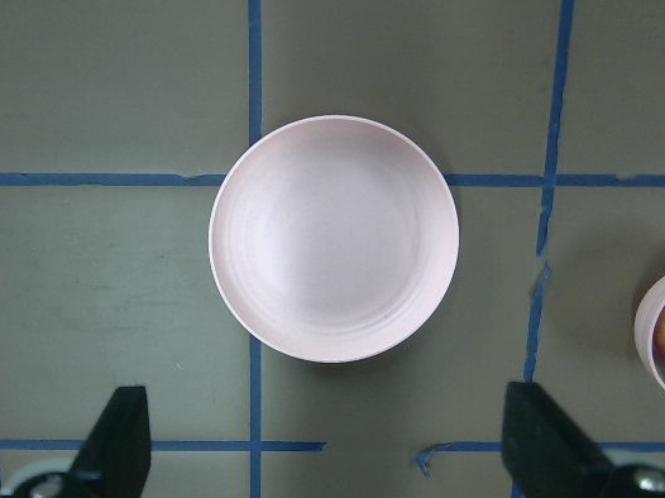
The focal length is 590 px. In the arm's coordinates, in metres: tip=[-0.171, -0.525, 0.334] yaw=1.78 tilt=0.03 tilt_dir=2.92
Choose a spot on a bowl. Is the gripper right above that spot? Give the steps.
Bowl: pixel (335, 235)
Going straight down, the gripper lands at: (300, 231)
Error right in the image: about 0.029 m
Error up in the image: about -0.004 m
Image right, in the arm's axes = (cos(yaw), sin(yaw)) = (cos(1.78), sin(1.78)) = (-0.208, 0.978)
Image up, in the arm's axes = (-sin(yaw), cos(yaw)) = (-0.978, -0.208)
Move = error right * image right + error up * image up = 0.029 * (-0.208, 0.978) + (-0.004) * (-0.978, -0.208) = (-0.002, 0.029) m
New position = tip + move = (-0.171, -0.525) + (-0.002, 0.029) = (-0.173, -0.496) m
Distance to move = sqrt((-0.002)^2 + 0.029^2) = 0.029 m
Lined up (within 0.02 m)? 0.029 >= 0.02, so no
